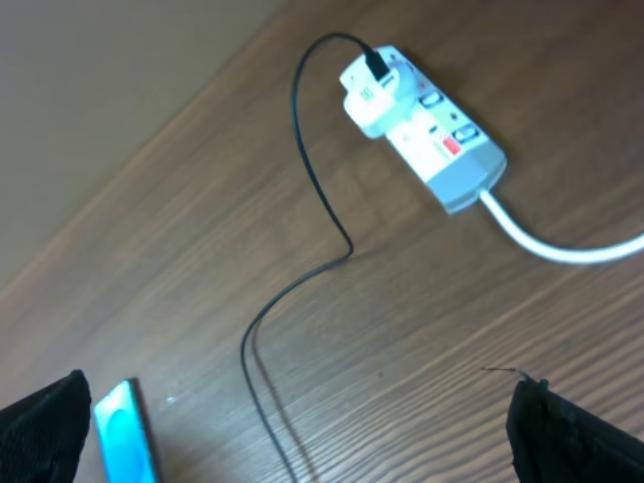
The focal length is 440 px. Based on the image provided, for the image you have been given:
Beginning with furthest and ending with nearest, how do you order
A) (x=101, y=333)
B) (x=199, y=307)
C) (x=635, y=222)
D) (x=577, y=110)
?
(x=101, y=333), (x=199, y=307), (x=577, y=110), (x=635, y=222)

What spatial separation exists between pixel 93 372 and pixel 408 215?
453 millimetres

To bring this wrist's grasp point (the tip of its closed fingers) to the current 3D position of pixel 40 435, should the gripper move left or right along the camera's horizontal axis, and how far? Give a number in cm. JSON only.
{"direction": "left", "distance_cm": 4.5}

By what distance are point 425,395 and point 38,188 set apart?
63.2 centimetres

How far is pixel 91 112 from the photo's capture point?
60.2 cm

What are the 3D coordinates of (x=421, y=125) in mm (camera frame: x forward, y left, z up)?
(410, -93, 108)

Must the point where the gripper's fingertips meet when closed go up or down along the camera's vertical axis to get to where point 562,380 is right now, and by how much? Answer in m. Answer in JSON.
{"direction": "down", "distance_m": 0.064}

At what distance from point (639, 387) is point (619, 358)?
0.065 feet

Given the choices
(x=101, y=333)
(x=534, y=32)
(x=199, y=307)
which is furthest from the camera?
(x=101, y=333)

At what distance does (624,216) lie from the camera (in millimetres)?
329

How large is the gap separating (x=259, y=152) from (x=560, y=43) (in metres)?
0.33

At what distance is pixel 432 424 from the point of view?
1.135 feet

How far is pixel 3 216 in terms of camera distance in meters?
0.65

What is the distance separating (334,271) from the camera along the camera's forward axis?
432 mm

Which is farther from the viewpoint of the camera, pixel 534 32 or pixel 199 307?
pixel 199 307

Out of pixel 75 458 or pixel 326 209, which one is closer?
pixel 75 458

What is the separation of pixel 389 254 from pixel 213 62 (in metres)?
0.42

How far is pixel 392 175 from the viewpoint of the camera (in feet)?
1.43

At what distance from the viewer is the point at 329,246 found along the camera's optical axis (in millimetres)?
446

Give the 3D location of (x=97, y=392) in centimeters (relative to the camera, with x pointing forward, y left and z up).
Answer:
(54.2, 28.8, -19.4)

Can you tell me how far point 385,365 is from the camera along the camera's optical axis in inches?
14.91

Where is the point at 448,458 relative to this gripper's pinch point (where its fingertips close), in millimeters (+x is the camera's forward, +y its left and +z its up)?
(239, -101, -130)

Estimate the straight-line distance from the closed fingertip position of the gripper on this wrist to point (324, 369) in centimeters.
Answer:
32.1

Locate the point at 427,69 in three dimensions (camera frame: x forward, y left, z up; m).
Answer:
(0.461, -0.110, 0.181)

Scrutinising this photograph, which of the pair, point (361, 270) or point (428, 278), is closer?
point (428, 278)

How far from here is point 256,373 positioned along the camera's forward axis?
17.20 inches

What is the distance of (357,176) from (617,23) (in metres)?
0.26
